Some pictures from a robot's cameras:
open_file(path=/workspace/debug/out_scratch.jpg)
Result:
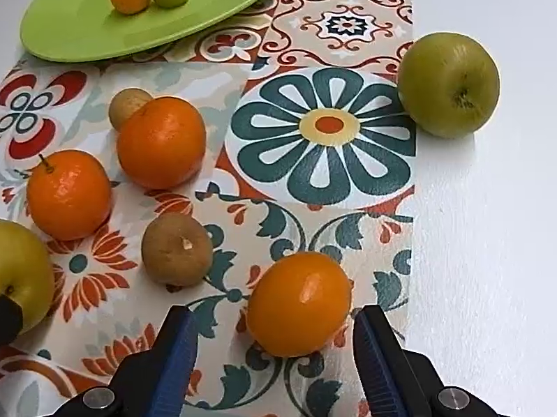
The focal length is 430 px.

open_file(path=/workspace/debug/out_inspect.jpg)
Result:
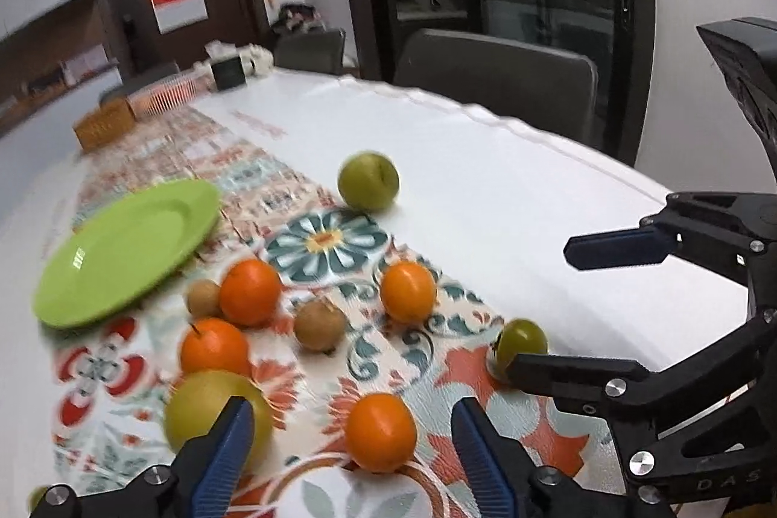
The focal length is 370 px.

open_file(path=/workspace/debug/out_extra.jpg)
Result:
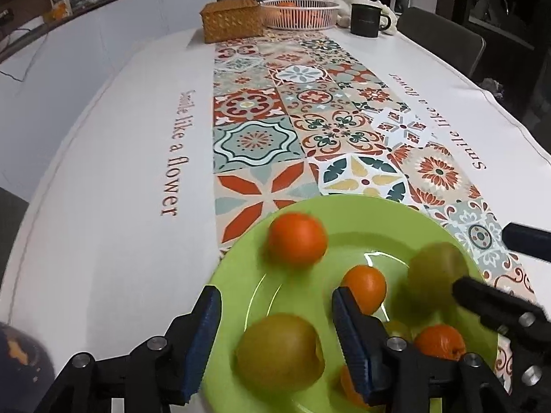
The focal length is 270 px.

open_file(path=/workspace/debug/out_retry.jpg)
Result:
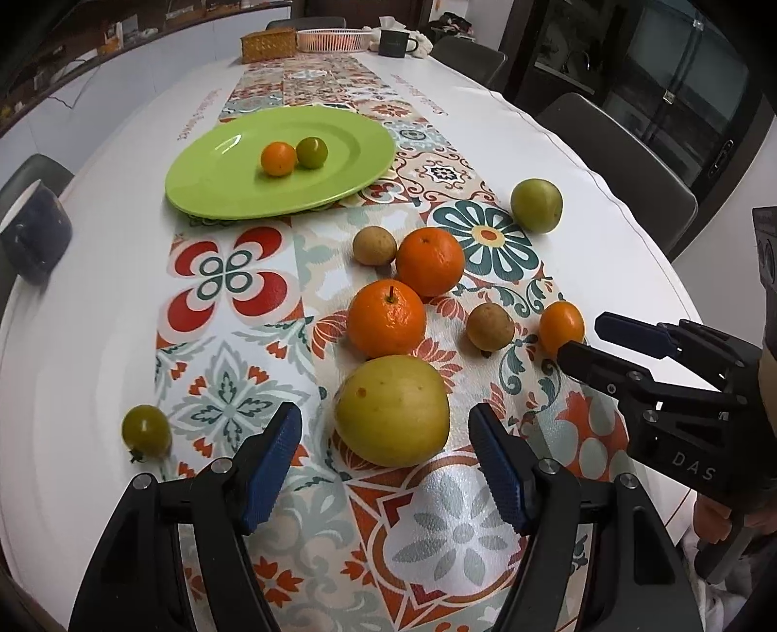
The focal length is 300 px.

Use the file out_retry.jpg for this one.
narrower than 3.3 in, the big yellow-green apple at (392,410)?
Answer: yes
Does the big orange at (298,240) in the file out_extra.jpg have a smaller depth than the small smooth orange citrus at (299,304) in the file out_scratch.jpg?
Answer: no
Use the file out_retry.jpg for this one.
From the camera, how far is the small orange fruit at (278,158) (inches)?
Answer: 8 in
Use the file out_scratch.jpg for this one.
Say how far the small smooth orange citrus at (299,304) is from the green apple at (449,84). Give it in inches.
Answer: 4 in
